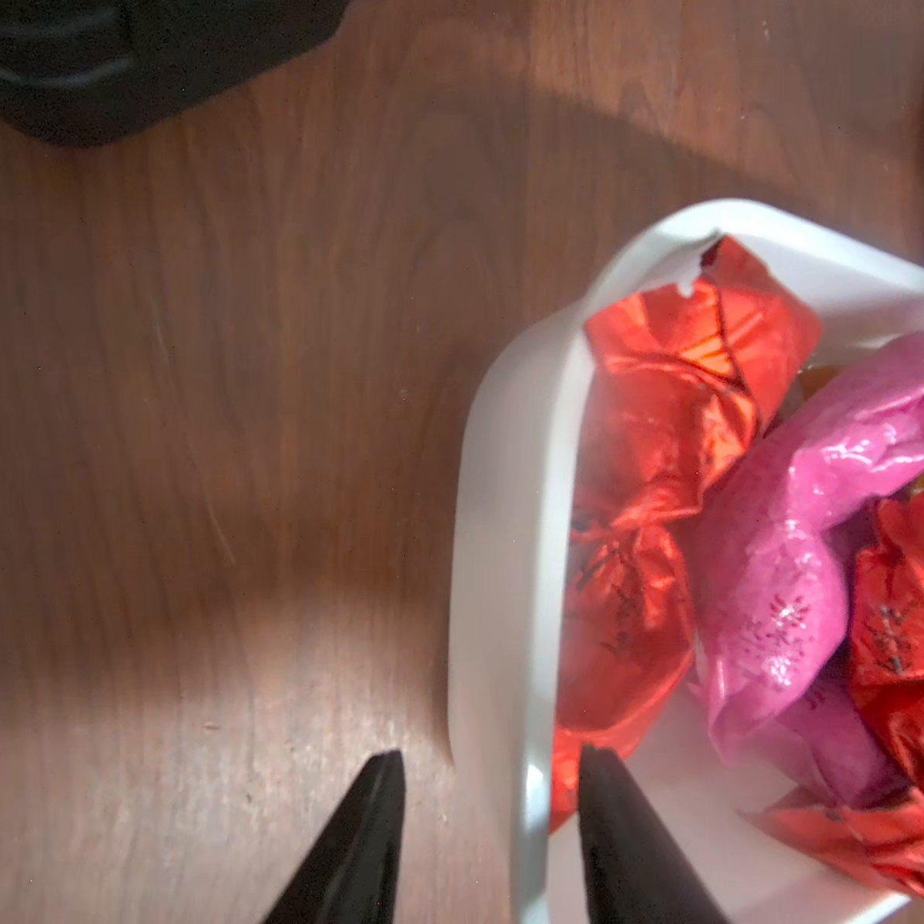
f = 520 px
1. Are the gripper fingertips closer than 6 cm to the black case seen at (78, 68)?
no
2. Are the gripper fingertips closer than 20 cm to the white storage box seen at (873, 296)?
yes
